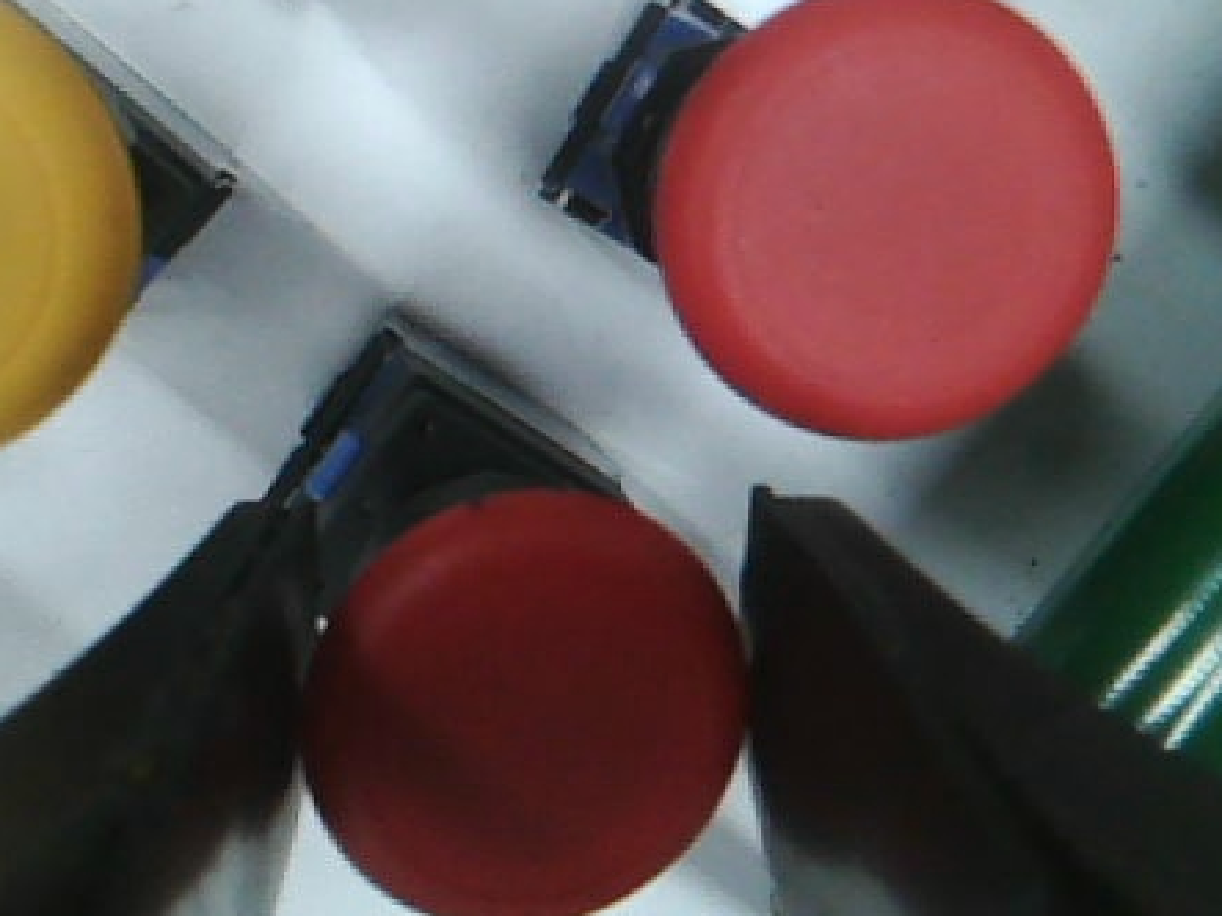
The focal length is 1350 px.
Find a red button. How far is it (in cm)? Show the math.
Position in the image: (528, 702)
Opposite edges: (307, 709), (743, 709)
Span in the image = 743 - 307 = 436 px
Actual span ~ 3.7 cm
Depth = focal length * actual span / span in the image = 1350 * 3.7 / 436 = 11.5 cm
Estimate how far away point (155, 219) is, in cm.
14.1
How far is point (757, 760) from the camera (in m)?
0.119
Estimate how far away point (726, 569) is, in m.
0.196
